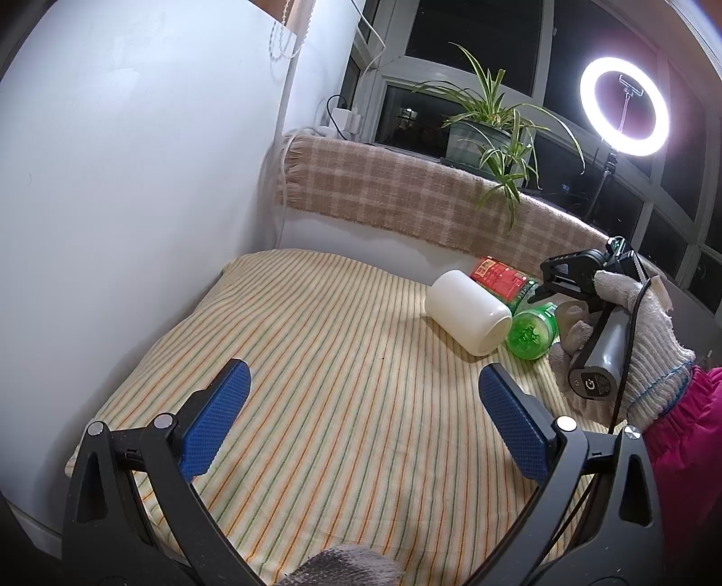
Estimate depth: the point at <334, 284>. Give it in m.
0.386

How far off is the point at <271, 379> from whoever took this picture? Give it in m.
0.220

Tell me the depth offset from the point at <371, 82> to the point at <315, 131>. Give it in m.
-0.433

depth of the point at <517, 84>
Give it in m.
0.832

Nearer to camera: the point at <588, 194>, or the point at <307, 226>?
point at <307, 226>

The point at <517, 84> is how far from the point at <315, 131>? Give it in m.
1.017

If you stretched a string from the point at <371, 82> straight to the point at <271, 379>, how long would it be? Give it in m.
1.161

